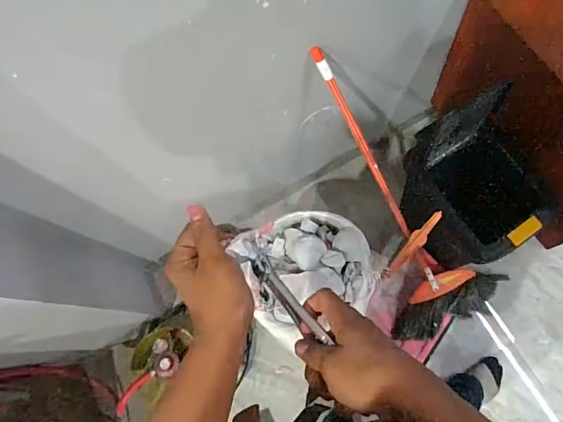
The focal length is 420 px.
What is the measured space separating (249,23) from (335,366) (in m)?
0.764

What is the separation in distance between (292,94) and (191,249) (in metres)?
0.632

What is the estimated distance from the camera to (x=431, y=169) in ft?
3.601

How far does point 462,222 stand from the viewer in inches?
41.36

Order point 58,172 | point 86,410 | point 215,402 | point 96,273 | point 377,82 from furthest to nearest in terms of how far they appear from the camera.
point 86,410, point 377,82, point 96,273, point 58,172, point 215,402

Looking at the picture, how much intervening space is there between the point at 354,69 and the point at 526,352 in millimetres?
1047

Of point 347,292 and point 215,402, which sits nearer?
point 215,402

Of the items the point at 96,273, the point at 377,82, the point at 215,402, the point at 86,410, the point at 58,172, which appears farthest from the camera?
the point at 86,410

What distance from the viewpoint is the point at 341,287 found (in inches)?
41.78

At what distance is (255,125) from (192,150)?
158mm

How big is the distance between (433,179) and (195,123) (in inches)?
24.68

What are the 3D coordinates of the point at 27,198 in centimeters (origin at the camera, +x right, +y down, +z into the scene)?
(-44.7, -3.1, 87.4)

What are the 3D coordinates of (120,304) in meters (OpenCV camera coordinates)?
(-0.341, 0.196, 1.056)

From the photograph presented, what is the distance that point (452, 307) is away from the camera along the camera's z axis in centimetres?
130.1

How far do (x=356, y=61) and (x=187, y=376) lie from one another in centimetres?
83.8

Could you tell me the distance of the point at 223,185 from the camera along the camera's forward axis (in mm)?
1170

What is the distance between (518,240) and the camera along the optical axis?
94.5cm

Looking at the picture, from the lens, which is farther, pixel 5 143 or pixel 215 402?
pixel 5 143

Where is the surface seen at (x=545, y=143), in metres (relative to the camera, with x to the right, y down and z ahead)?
(0.636, -0.160, 0.904)

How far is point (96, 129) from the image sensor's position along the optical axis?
903 mm

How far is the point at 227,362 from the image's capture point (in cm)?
44.7

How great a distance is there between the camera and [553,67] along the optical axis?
0.813m

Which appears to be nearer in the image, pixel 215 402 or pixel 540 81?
pixel 215 402
